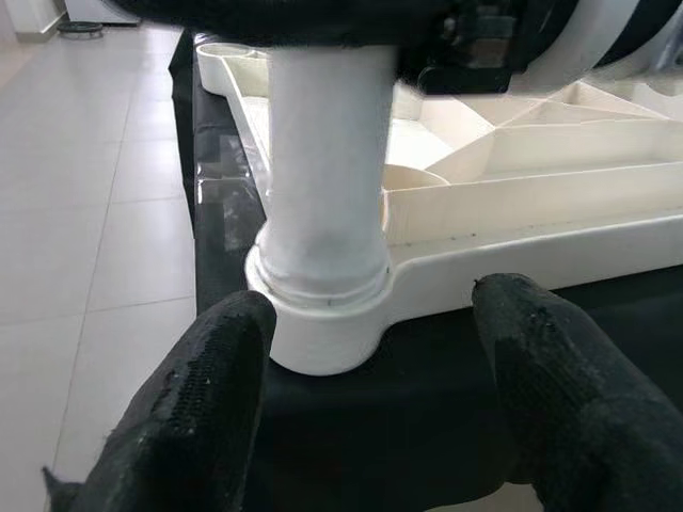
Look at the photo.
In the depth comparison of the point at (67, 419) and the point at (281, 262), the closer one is the point at (281, 262).
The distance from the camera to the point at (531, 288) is 8.5cm.
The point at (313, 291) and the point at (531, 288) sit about 9.7cm from each other.
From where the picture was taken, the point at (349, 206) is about 15.2cm away.
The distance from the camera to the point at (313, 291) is 16.8cm.
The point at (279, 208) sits 16.0cm from the camera.
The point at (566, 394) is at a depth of 6.3cm.
